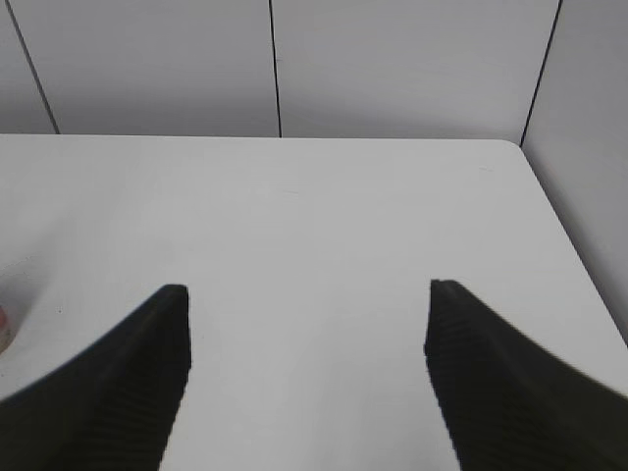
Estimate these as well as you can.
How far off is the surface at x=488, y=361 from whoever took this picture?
8.7 cm.
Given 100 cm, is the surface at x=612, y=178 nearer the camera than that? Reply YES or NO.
YES.
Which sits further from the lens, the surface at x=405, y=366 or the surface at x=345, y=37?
The surface at x=345, y=37.
